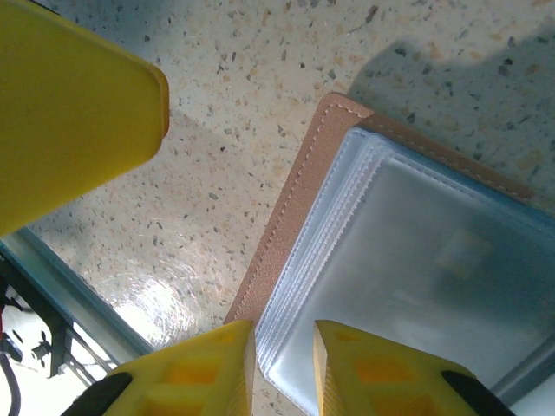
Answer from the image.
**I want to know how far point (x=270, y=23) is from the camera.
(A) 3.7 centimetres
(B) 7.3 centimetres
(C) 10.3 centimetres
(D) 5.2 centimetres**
C

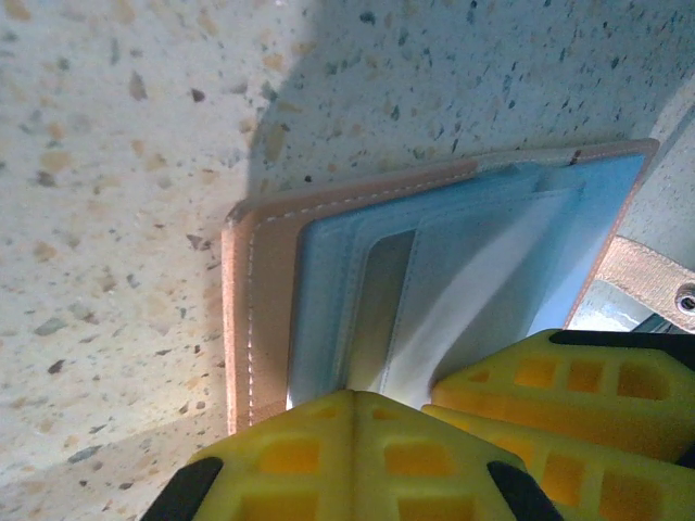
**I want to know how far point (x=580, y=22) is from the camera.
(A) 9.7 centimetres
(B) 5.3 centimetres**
A

